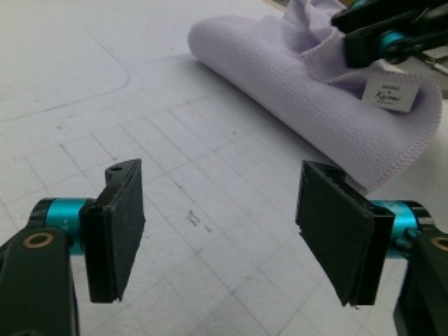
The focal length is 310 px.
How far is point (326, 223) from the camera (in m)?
0.085
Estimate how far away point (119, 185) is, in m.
0.083
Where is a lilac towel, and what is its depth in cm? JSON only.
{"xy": [277, 56], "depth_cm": 22.5}
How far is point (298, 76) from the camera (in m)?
0.216
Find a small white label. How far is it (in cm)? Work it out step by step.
Position in the image: (392, 95)
Edge pixels: (388, 108), (392, 83)
Size in the image = √((392 - 388)² + (108 - 83)²) = 25 px
Physical size ≈ 1.6 cm
Depth = focal length × physical size / size in the image = 310 × 1.6 / 25 = 19.8 cm
